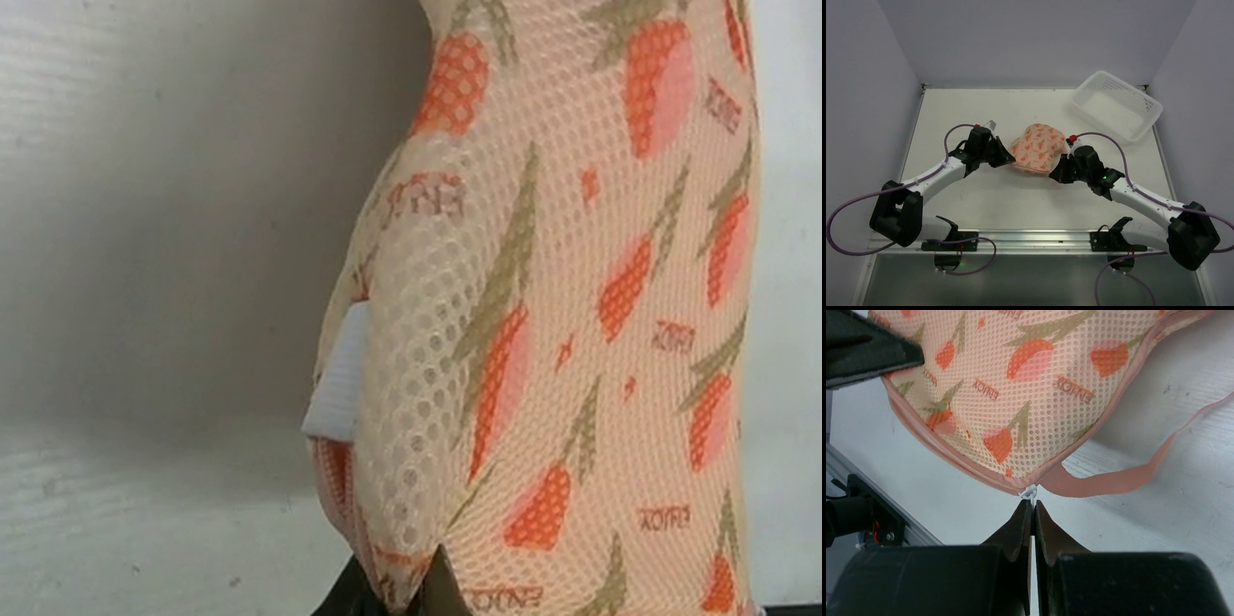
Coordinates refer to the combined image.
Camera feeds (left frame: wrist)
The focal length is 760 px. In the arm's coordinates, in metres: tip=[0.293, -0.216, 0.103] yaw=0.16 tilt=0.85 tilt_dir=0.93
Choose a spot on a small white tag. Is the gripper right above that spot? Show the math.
Small white tag: pixel (335, 386)
Where the gripper would land: (215, 432)
Error right in the image ≈ -0.019 m, after correcting for the viewing angle (in raw pixels, the point is right of the landing spot)
Error up in the image ≈ 0.037 m
Image right, in the arm's axes = (cos(yaw), sin(yaw)) = (cos(0.16), sin(0.16)) = (0.987, 0.159)
Image up, in the arm's axes = (-sin(yaw), cos(yaw)) = (-0.159, 0.987)
Move = error right · image right + error up · image up = -0.019 · (0.987, 0.159) + 0.037 · (-0.159, 0.987) = (-0.025, 0.033) m
Target = tip + move = (0.293, -0.216) + (-0.025, 0.033) = (0.268, -0.183) m
Length of the move = √((-0.025)² + 0.033²) = 0.041 m
Lined up (within 0.02 m)? 0.041 ≥ 0.02, so no
